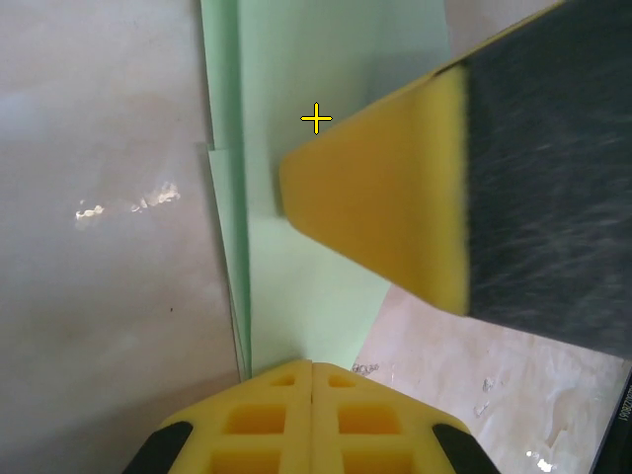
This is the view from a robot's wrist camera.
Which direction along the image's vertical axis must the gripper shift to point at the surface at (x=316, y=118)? up
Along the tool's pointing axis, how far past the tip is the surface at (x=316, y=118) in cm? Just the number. 3.1
